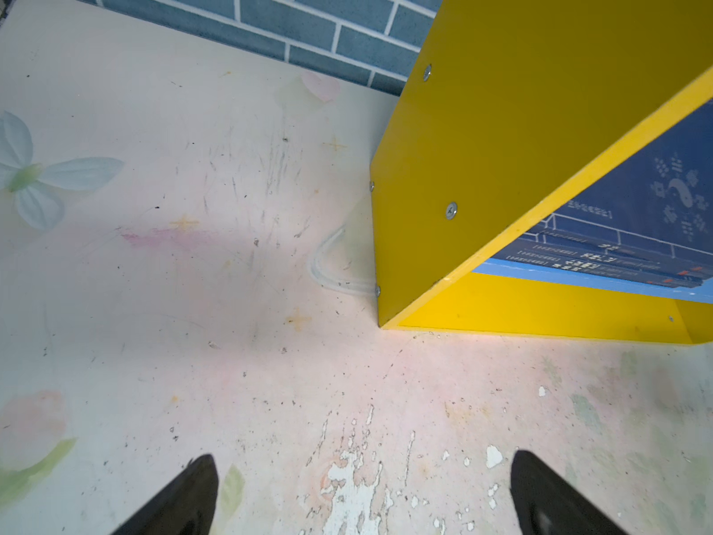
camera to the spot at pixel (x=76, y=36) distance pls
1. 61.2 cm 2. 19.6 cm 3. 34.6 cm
3

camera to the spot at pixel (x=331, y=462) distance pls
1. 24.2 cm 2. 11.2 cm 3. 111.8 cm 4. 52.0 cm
1

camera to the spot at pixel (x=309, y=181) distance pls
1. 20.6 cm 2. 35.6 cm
2

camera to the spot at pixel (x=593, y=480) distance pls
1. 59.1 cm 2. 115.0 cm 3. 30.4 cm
3

